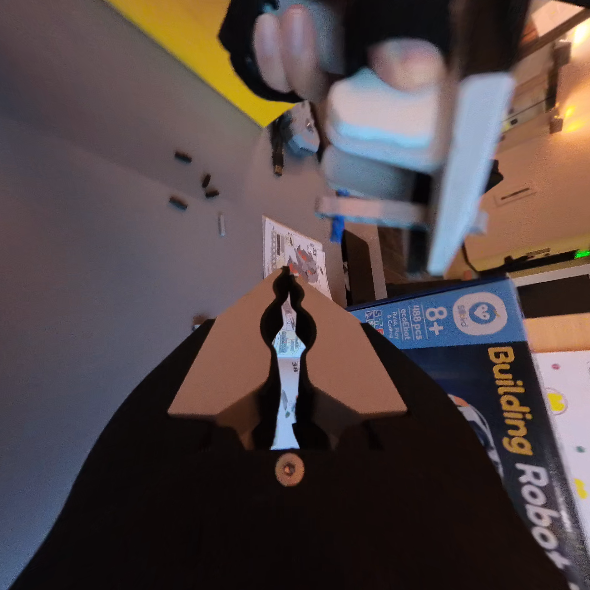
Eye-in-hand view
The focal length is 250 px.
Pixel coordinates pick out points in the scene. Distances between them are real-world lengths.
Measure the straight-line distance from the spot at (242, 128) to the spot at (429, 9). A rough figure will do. From the spot at (242, 128) to the spot at (429, 9) it is 32 cm.
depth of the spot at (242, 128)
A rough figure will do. The depth of the spot at (242, 128) is 34 cm.
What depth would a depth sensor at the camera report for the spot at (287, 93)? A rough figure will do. Relative to the camera, the spot at (287, 93) sits at a depth of 14 cm.
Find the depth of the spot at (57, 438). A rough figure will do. The z-distance from the camera to the spot at (57, 438) is 16 cm.
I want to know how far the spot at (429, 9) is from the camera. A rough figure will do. The depth of the spot at (429, 9) is 8 cm.
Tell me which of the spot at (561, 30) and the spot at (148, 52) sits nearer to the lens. Depth-wise, of the spot at (561, 30) and the spot at (148, 52), the nearer is the spot at (148, 52).
